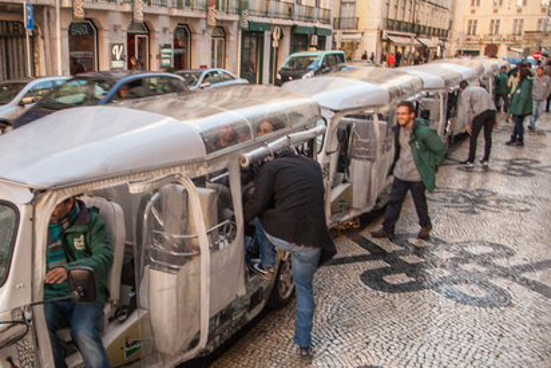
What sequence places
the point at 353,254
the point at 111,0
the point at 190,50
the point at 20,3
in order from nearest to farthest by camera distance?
1. the point at 353,254
2. the point at 20,3
3. the point at 111,0
4. the point at 190,50

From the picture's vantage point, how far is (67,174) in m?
3.11

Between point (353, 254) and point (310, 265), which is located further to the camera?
point (353, 254)

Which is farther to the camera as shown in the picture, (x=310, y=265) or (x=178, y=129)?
(x=310, y=265)

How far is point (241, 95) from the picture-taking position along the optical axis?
5698mm

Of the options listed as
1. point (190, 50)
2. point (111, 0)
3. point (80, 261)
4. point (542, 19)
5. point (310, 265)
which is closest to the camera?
point (80, 261)

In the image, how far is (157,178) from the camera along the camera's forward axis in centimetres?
358

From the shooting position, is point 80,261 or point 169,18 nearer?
point 80,261

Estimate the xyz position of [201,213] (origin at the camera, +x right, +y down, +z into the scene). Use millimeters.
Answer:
(-509, 202, 3870)

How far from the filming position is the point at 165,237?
378 centimetres

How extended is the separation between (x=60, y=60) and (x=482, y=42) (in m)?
65.5

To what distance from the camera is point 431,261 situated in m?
7.06

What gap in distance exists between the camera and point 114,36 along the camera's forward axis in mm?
21619

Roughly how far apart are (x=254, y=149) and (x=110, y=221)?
4.41 feet

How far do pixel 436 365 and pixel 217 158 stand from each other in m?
2.48

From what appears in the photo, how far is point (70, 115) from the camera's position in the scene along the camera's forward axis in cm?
401

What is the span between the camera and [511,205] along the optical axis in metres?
9.81

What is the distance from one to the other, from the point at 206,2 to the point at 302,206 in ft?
76.3

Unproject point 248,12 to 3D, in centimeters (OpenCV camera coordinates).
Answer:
(-142, -858, 2902)

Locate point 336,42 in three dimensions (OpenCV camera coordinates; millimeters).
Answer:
(4906, -11615, 47930)

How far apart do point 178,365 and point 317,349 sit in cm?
120

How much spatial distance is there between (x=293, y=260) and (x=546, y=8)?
75.6 m

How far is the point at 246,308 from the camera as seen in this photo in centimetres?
482
